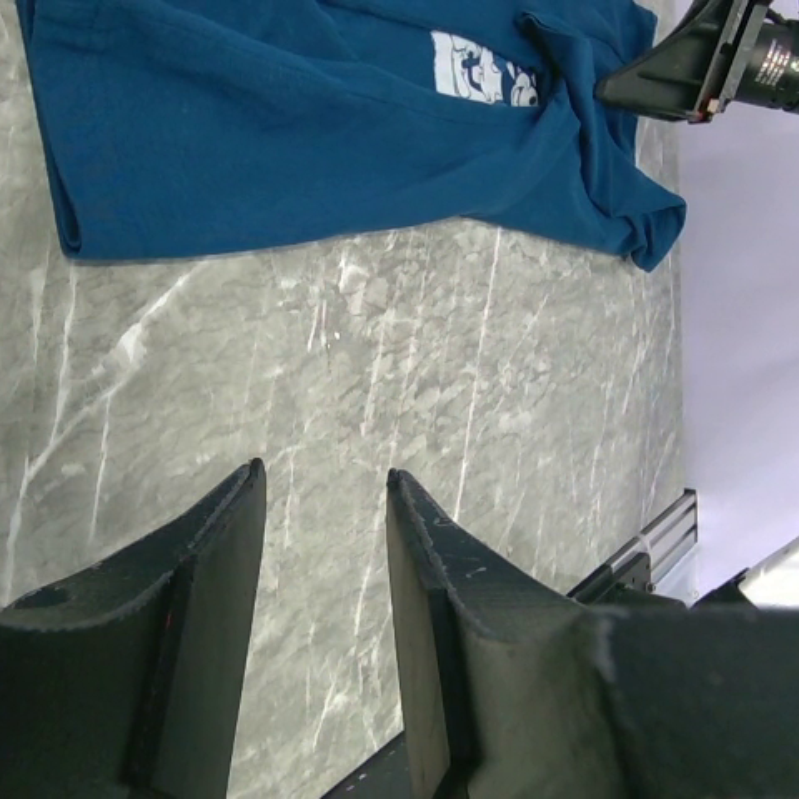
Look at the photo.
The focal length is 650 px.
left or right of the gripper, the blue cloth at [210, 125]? To reach the blue cloth at [210, 125], the hand has to go left.
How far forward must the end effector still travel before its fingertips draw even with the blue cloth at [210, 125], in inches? The forward distance from the fingertips along the gripper's pointing direction to the blue cloth at [210, 125] is 7.6 in.
